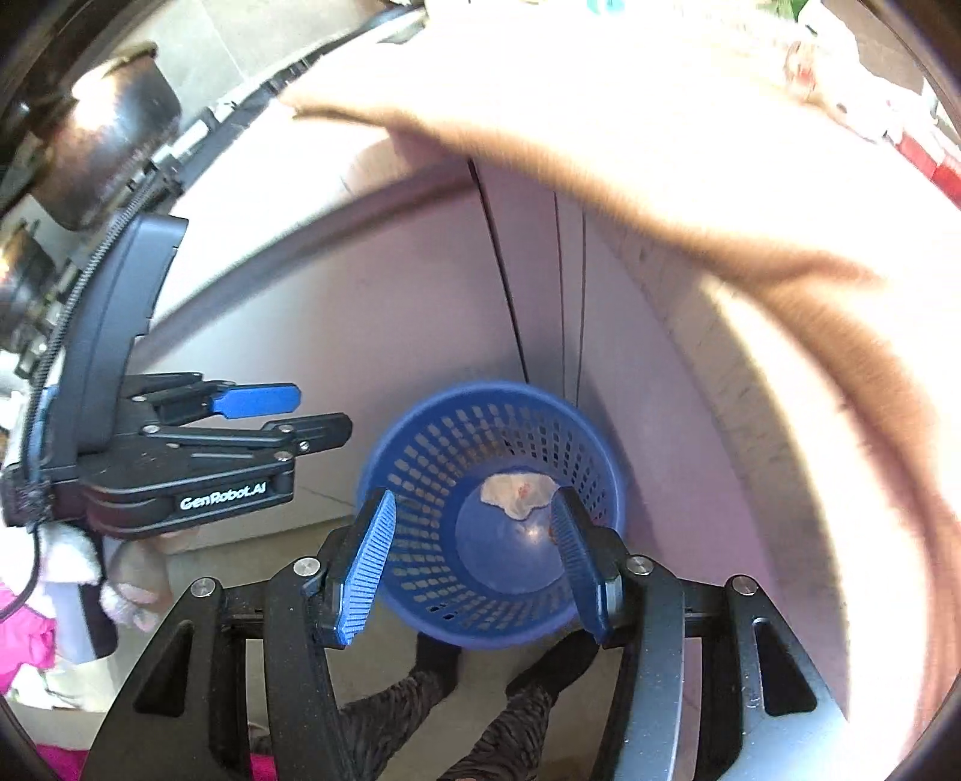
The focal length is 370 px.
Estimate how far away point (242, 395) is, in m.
0.174
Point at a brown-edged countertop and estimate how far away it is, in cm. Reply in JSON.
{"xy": [660, 121], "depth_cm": 8.0}
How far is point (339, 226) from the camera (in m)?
0.207
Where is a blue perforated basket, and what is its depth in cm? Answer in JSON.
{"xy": [433, 456], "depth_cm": 43.4}
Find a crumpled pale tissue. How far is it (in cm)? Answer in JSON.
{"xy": [516, 492], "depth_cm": 55.0}
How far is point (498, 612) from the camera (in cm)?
35.8
